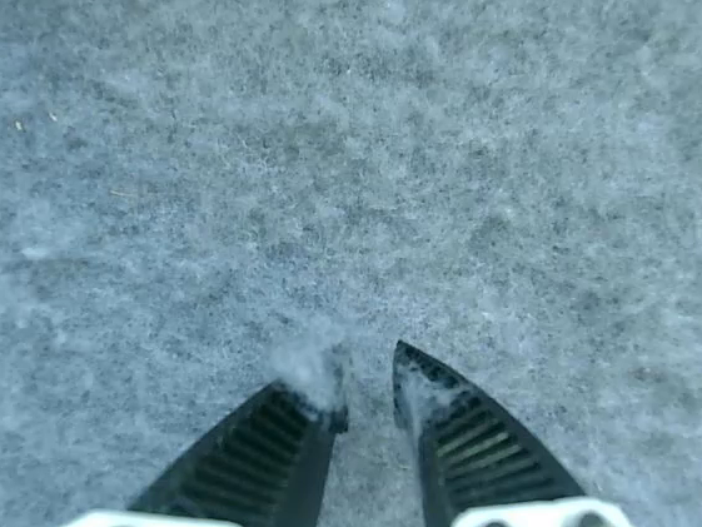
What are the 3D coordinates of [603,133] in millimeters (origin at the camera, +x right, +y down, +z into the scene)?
(60, -31, 133)

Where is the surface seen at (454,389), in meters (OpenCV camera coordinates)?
(0.020, 0.024, 0.107)

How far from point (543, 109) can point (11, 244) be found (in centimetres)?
13.1

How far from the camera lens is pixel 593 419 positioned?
0.420 feet

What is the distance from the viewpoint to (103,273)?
0.136 m

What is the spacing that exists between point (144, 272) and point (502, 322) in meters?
0.085

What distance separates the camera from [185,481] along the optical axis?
3.19 inches

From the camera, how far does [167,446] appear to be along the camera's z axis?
133mm

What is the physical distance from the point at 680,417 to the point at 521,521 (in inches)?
2.99

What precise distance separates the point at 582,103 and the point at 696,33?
0.105ft

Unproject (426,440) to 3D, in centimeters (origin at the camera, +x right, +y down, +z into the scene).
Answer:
(1.3, 3.1, 9.9)

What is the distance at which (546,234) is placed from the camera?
132 mm

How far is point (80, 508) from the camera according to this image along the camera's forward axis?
0.133 meters

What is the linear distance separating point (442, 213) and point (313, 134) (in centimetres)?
3.6

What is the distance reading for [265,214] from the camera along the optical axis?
5.33 inches

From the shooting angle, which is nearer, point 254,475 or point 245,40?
point 254,475

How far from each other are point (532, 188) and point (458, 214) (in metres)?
0.018

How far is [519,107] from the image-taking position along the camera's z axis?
134 mm

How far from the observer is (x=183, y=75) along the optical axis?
0.139 meters

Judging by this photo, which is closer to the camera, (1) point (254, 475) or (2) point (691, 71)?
(1) point (254, 475)
